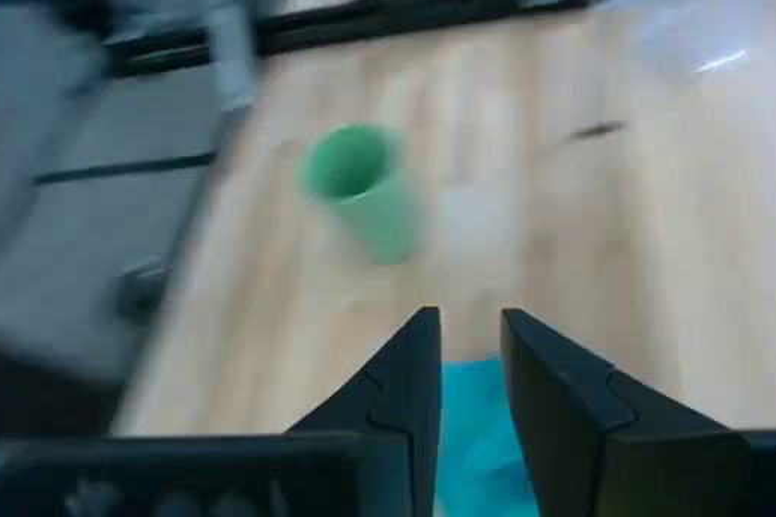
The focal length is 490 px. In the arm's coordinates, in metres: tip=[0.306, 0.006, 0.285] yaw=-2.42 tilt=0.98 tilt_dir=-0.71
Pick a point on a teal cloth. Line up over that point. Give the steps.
Teal cloth: pixel (483, 474)
Where the gripper would land: (534, 503)
Error right in the image ≈ -0.029 m
Error up in the image ≈ 0.011 m
Image right, in the arm's axes = (cos(yaw), sin(yaw)) = (cos(-2.42), sin(-2.42)) = (-0.751, -0.661)
Image up, in the arm's axes = (-sin(yaw), cos(yaw)) = (0.661, -0.751)
Move = error right × image right + error up × image up = -0.029 × (-0.751, -0.661) + 0.011 × (0.661, -0.751) = (0.029, 0.011) m
Target = tip + move = (0.306, 0.006) + (0.029, 0.011) = (0.335, 0.017) m
Length of the move = √(0.029² + 0.011²) = 0.031 m
Already lined up (within 0.02 m)? 0.031 ≥ 0.02, so no
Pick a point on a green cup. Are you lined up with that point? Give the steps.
Green cup: pixel (352, 178)
Where the gripper would land: (534, 503)
Error right in the image ≈ -0.134 m
Error up in the image ≈ 0.263 m
Image right, in the arm's axes = (cos(yaw), sin(yaw)) = (cos(-2.42), sin(-2.42)) = (-0.751, -0.661)
Image up, in the arm's axes = (-sin(yaw), cos(yaw)) = (0.661, -0.751)
Move = error right × image right + error up × image up = -0.134 × (-0.751, -0.661) + 0.263 × (0.661, -0.751) = (0.274, -0.109) m
Target = tip + move = (0.306, 0.006) + (0.274, -0.109) = (0.580, -0.103) m
Length of the move = √(0.274² + (-0.109)²) = 0.295 m
Lined up (within 0.02 m)? 0.295 ≥ 0.02, so no
